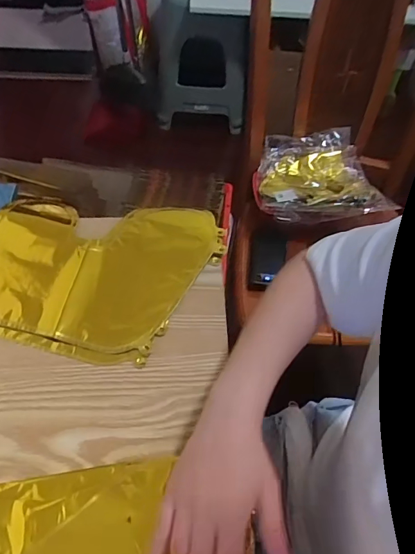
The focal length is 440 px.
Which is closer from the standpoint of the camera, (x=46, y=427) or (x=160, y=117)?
(x=46, y=427)

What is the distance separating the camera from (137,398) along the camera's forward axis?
442mm

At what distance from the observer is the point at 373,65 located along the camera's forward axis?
1.06 m

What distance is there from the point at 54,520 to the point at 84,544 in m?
0.03

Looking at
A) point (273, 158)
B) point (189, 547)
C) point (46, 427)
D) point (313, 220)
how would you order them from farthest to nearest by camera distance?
point (273, 158)
point (313, 220)
point (46, 427)
point (189, 547)

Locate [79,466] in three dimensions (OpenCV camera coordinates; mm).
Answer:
(-115, 171, 399)

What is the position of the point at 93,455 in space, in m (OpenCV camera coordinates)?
(-0.104, 0.164, 0.405)

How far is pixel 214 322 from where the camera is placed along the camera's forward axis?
49.8cm

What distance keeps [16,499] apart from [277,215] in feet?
2.49

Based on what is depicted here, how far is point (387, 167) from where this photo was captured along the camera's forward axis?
1.14 m

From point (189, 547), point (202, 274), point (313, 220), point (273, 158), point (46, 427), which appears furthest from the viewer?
point (273, 158)

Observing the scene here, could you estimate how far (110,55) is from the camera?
6.975ft

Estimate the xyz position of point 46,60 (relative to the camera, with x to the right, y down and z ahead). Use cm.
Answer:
(-84.7, -113.8, 233.2)

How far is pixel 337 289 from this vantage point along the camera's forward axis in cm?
42.8

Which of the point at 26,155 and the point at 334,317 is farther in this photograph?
the point at 26,155

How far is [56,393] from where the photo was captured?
44.0 cm

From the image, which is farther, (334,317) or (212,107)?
(212,107)

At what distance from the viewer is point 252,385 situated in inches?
15.67

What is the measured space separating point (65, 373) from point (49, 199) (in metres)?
0.41

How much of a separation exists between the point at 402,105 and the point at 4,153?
1897 millimetres

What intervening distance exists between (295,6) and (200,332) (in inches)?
62.62

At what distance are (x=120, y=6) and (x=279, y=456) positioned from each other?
186.3 centimetres

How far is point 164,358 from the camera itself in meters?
0.47
